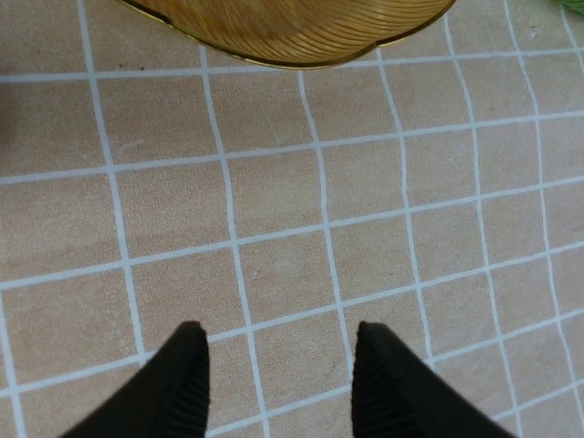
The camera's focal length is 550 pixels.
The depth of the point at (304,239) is 259 millimetres.
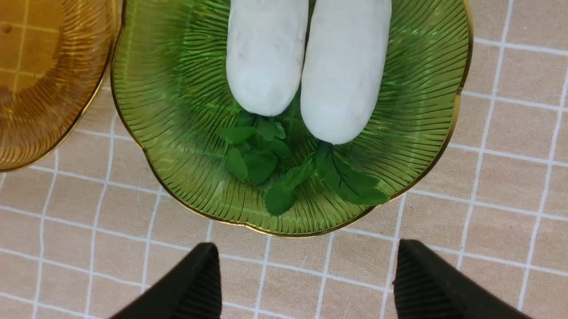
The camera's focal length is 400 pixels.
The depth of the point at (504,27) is 304 millimetres.
